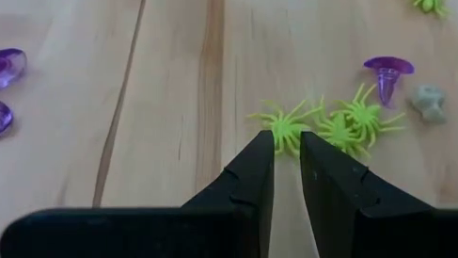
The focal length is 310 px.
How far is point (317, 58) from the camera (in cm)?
15.6
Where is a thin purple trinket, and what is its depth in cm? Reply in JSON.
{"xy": [390, 66], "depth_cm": 14.8}
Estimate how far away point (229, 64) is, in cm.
14.9
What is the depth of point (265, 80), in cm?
14.6
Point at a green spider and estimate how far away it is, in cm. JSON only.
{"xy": [286, 125], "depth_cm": 13.1}
